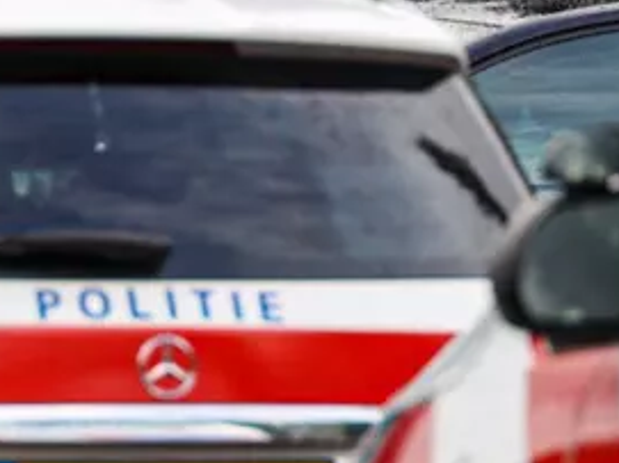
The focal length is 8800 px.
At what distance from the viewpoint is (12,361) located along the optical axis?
1185cm

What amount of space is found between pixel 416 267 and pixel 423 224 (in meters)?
0.11

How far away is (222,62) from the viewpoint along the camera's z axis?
12.5 m

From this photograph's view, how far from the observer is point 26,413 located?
1180 centimetres

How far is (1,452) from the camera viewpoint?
11.8 m

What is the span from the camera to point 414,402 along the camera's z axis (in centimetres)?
986

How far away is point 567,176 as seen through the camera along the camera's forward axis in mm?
8497

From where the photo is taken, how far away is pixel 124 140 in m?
12.3

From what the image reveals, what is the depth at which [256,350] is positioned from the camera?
39.5 ft

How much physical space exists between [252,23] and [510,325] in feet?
11.4

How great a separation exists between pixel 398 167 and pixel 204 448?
0.84m

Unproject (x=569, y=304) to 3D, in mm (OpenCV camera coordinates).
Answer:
(251, 71, 8497)

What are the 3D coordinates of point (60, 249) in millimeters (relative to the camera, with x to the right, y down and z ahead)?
(-341, 25, 12072)

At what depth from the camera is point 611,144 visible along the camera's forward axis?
8566 millimetres

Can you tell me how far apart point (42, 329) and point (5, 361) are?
0.08 metres

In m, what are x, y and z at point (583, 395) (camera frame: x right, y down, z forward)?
(0.27, 0.16, 8.79)

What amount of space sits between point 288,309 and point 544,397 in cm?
317

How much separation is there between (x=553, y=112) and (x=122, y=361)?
307 inches
